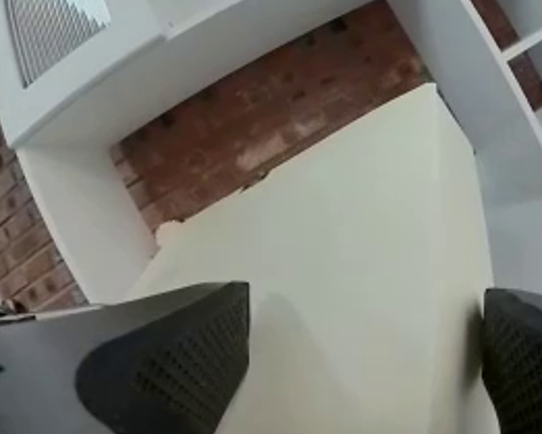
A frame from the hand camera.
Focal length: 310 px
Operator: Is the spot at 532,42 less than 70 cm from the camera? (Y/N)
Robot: Y
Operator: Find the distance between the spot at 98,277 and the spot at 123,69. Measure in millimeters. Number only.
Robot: 310
